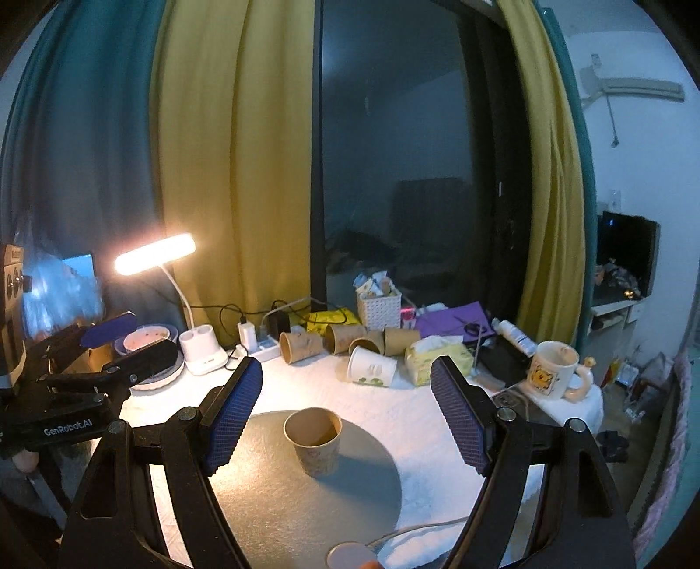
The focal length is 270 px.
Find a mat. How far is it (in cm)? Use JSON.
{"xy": [280, 504], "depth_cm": 25.3}
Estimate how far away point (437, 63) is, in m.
0.854
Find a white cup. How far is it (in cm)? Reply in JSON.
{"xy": [372, 372], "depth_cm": 48.3}
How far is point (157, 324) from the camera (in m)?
0.546
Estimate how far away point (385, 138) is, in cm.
82.6
